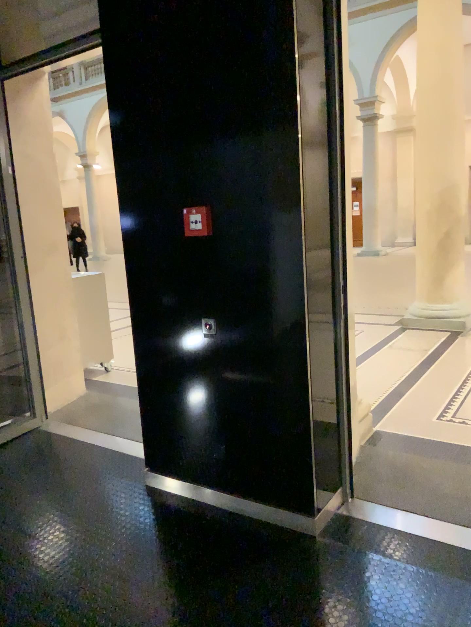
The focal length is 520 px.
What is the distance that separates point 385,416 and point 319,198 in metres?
1.99

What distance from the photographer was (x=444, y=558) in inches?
86.4

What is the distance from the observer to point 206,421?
8.78ft

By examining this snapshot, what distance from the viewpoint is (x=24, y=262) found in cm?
385

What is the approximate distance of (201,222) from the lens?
244 cm

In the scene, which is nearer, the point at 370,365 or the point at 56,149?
the point at 56,149

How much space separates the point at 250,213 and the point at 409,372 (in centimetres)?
287

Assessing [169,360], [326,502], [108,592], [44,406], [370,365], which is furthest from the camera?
[370,365]

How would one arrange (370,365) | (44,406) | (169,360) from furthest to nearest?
(370,365)
(44,406)
(169,360)

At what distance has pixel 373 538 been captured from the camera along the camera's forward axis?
2350 mm

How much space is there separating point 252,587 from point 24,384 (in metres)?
2.51

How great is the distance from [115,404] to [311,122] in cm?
293

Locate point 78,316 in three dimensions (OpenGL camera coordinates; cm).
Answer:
(-147, -9, -494)

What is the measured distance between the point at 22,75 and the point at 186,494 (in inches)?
119

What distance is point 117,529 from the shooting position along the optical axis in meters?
2.58

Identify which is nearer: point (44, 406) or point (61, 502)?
point (61, 502)

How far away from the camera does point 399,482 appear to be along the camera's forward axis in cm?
280

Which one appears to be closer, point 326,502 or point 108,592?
point 108,592

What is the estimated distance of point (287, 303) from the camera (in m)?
2.30

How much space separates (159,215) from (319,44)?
1.06 meters

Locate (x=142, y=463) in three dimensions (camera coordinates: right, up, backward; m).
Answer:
(-0.56, -0.94, -3.15)

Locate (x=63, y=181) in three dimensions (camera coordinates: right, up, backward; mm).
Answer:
(-1439, 1058, -4414)

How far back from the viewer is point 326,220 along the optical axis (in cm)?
238
